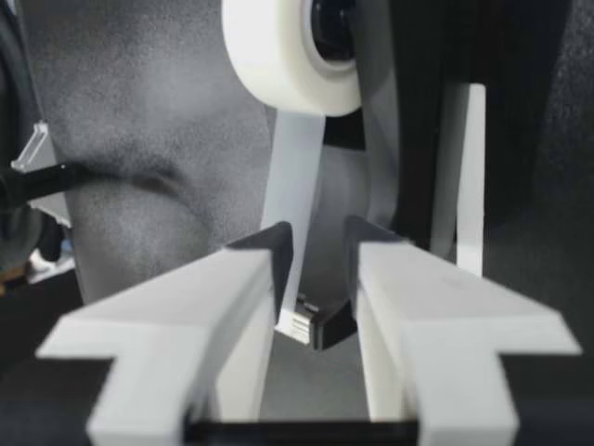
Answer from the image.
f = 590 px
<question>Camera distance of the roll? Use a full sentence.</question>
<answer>Judging by eye, the roll is 5.7 inches from the camera.</answer>
